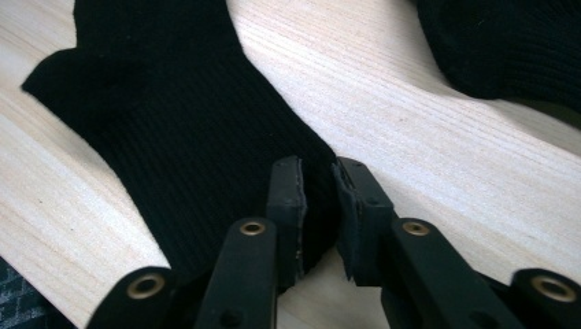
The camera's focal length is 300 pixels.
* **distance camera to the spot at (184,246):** 9.4 centimeters
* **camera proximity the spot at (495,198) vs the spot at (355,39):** the spot at (495,198)
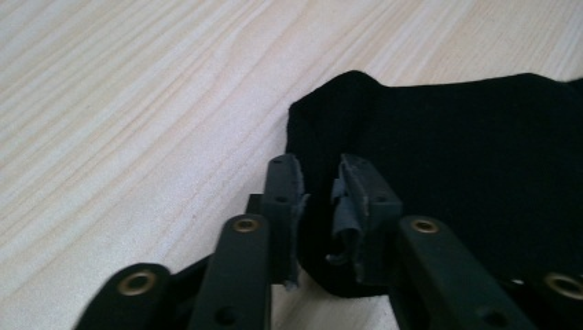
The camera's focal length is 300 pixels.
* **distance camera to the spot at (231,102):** 13.2 centimeters
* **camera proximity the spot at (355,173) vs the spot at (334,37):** the spot at (355,173)
